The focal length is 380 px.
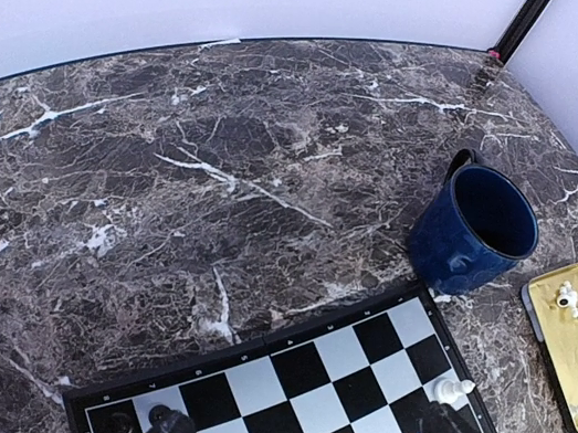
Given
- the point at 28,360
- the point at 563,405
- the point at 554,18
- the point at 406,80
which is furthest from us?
the point at 554,18

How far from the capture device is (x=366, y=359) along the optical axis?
251mm

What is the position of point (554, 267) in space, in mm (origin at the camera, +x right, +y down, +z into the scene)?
(307, 58, 363)

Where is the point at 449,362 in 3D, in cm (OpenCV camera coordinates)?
(12.4, 11.3, 26.1)

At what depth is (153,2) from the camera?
380mm

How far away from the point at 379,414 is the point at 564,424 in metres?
0.217

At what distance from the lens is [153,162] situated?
0.322m

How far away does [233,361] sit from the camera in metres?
0.233

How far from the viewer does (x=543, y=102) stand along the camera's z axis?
24.59 inches

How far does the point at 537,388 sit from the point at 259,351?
267 millimetres

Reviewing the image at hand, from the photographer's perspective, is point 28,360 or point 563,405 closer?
point 28,360

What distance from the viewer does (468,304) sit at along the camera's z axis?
313mm

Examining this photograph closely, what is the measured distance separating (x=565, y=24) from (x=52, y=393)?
90.6cm

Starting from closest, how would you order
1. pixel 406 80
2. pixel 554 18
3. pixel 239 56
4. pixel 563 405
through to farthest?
pixel 563 405, pixel 239 56, pixel 406 80, pixel 554 18

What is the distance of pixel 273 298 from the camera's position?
0.280 meters

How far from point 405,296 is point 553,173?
0.368 metres

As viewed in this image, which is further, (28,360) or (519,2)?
(519,2)

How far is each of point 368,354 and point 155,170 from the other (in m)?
0.231

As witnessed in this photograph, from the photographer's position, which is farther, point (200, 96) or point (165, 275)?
point (200, 96)

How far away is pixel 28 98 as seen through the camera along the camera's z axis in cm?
33.2

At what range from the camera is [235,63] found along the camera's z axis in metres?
0.419

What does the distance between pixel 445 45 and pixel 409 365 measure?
0.603m

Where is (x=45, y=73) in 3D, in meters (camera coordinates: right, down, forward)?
(-0.281, -0.166, 0.355)
